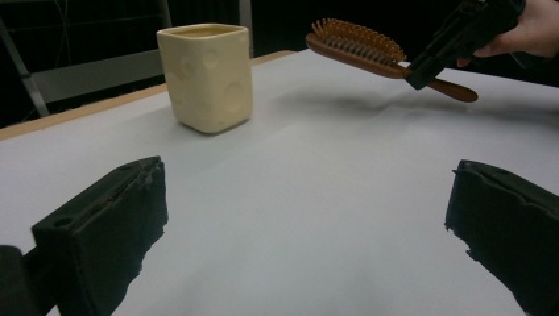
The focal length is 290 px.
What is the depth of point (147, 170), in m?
0.080
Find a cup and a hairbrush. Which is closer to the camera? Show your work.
Cup: at (205, 49), depth ≈ 28.3 cm
Hairbrush: at (346, 42), depth ≈ 34.9 cm
Depths: 28.3 < 34.9
Closer to the camera: cup
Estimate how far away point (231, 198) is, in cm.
24.6
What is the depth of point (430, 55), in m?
0.364
